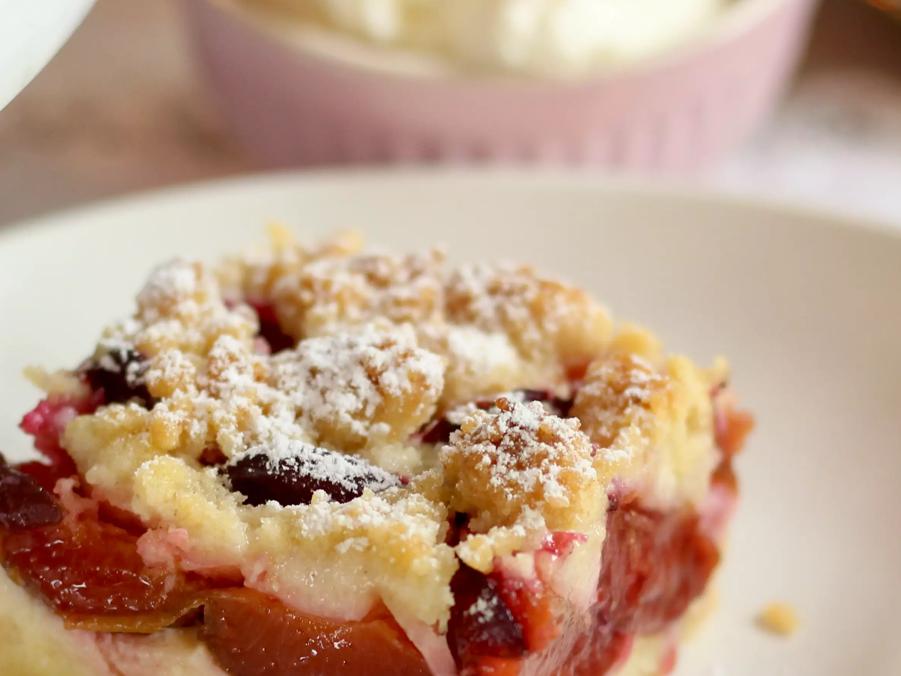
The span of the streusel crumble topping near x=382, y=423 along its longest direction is 8 cm.
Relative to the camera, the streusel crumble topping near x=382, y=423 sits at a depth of 32 cm.
